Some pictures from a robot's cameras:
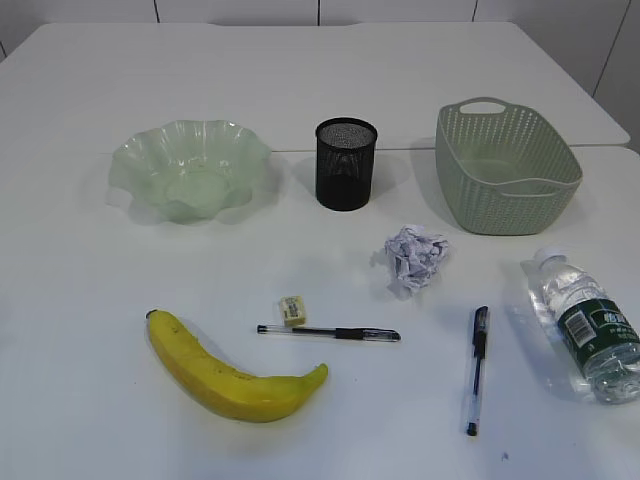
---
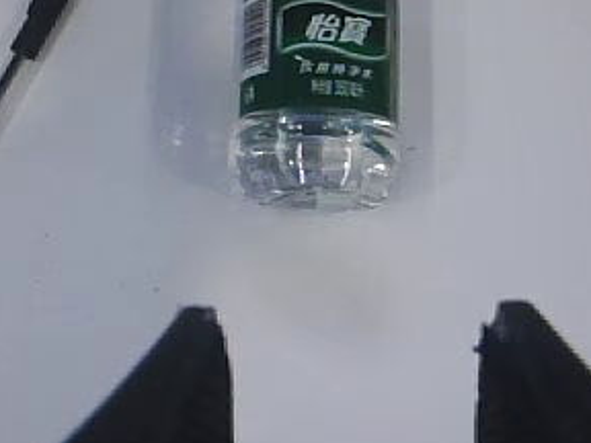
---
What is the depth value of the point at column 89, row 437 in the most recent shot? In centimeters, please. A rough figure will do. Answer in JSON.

{"answer_cm": 9}

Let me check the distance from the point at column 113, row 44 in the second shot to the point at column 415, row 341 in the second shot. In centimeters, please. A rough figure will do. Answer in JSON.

{"answer_cm": 17}

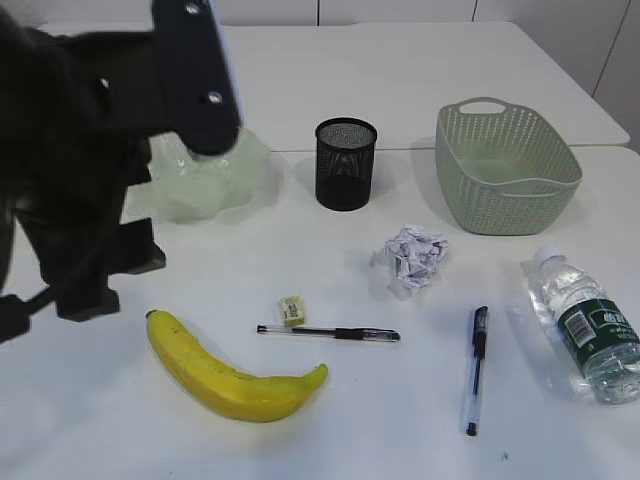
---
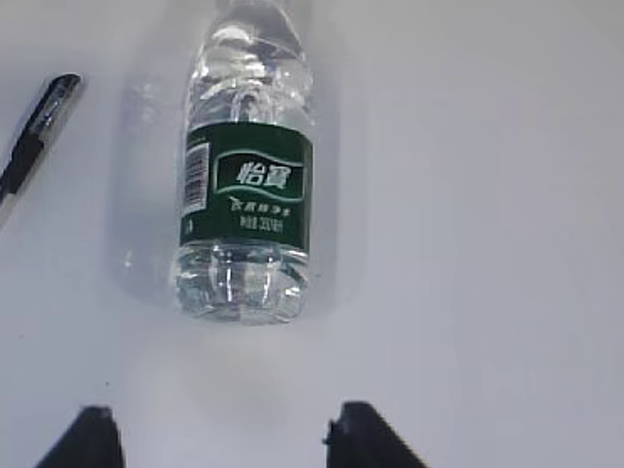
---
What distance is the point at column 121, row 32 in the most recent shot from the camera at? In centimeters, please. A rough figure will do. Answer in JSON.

{"answer_cm": 43}

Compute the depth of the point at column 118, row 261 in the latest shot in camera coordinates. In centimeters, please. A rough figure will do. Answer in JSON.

{"answer_cm": 40}

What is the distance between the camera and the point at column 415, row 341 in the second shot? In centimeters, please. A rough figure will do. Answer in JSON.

{"answer_cm": 40}

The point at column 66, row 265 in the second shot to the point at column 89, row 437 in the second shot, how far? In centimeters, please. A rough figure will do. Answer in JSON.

{"answer_cm": 32}

